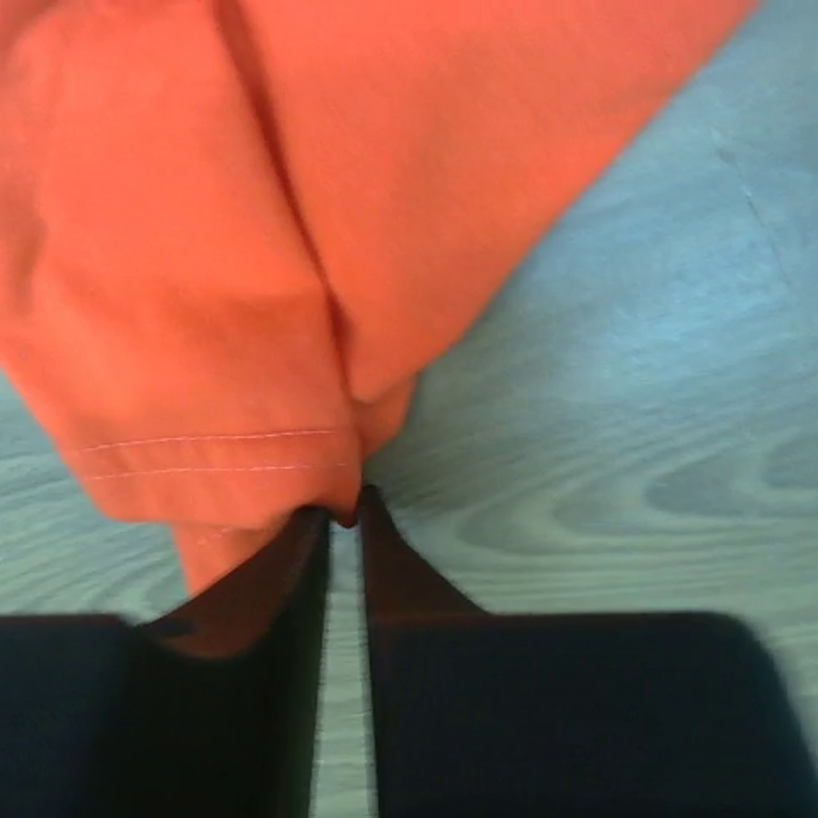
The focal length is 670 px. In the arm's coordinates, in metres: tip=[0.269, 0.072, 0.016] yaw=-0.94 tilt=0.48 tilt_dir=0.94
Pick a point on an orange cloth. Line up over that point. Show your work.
Orange cloth: pixel (215, 217)
Going straight down, the gripper lands at: (345, 491)
Offset right in the image: about -0.022 m
Offset up in the image: about 0.061 m
Image right, in the arm's axes = (cos(yaw), sin(yaw)) = (cos(-0.94), sin(-0.94)) = (0.590, -0.808)
Image up, in the arm's axes = (-sin(yaw), cos(yaw)) = (0.808, 0.590)
Move = offset right * image right + offset up * image up = -0.022 * (0.590, -0.808) + 0.061 * (0.808, 0.590) = (0.036, 0.054) m
New position = tip + move = (0.269, 0.072) + (0.036, 0.054) = (0.305, 0.126) m
Distance to move = sqrt(0.036^2 + 0.054^2) = 0.065 m
Lined up before moving (within 0.02 m)? 0.065 >= 0.02, so no
